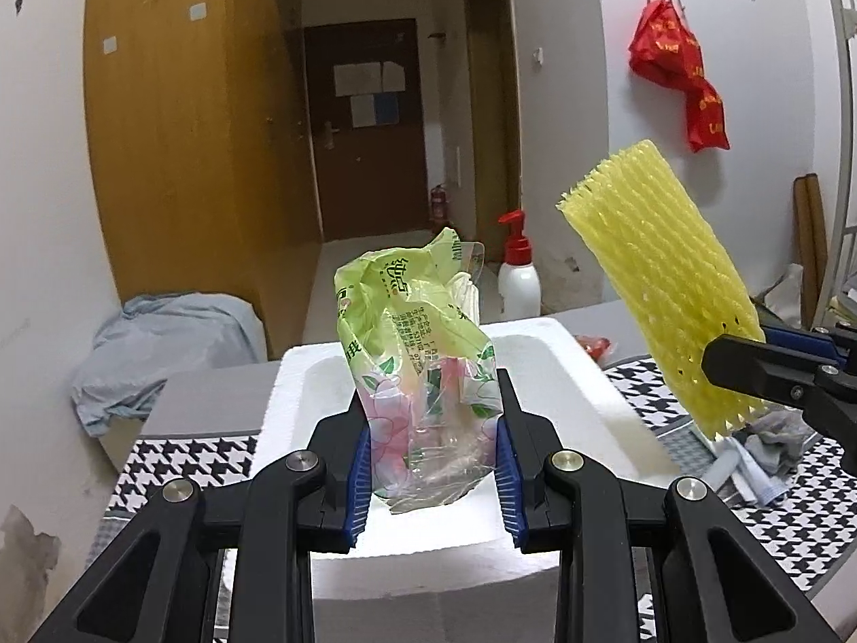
- farther from viewpoint the white foam box at [571, 412] vs the green tissue pack at [418, 351]: the white foam box
- the green tissue pack at [418, 351] span across: 0.037 metres
- depth of the sleeve at [661, 276]: 0.120 metres
